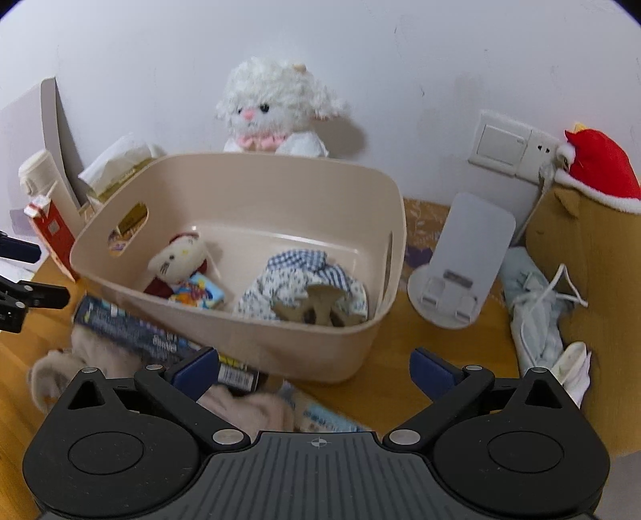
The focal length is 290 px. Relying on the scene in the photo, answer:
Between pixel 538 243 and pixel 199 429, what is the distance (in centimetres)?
46.0

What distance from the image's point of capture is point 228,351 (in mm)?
222

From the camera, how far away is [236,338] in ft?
0.630

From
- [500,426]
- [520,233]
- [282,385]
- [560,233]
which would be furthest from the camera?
[520,233]

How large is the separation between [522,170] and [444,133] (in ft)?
0.461

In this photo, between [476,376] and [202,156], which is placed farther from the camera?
[202,156]

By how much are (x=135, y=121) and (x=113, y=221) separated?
28.7cm

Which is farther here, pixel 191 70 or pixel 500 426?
pixel 191 70

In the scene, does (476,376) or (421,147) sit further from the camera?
(421,147)

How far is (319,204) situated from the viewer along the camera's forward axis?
0.331 m

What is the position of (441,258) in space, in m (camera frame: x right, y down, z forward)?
(0.117, -0.021, 0.265)

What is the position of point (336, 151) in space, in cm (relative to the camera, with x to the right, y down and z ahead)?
(2.8, -19.5, 41.9)

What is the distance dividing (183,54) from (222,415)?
1.541ft

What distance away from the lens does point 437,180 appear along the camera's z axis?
42.0 cm

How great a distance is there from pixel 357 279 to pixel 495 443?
11.32 inches

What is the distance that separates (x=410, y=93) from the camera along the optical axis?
32.8 cm

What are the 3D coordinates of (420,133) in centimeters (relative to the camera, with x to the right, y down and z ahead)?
(14.7, -20.9, 37.0)

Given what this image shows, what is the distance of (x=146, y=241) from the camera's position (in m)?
0.321

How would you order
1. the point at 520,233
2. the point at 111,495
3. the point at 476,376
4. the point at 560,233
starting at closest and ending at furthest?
1. the point at 111,495
2. the point at 476,376
3. the point at 560,233
4. the point at 520,233

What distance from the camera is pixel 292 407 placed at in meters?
0.232

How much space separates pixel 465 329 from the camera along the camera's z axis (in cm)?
29.9

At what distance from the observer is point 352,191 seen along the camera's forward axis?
12.15 inches

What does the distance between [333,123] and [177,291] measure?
0.307 m
